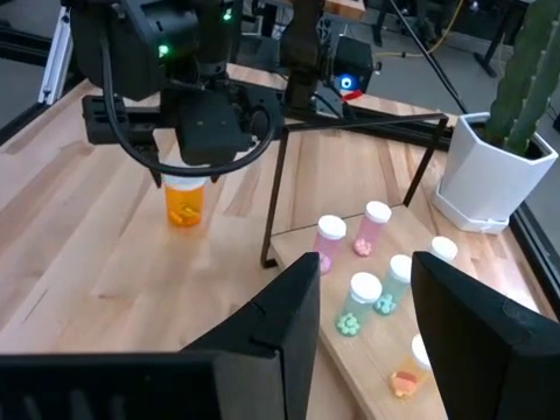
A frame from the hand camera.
**Question:** What is the forward (approach-axis) distance from the jaw tips to the small bottle located at (365, 291)?
**Answer:** 162 mm

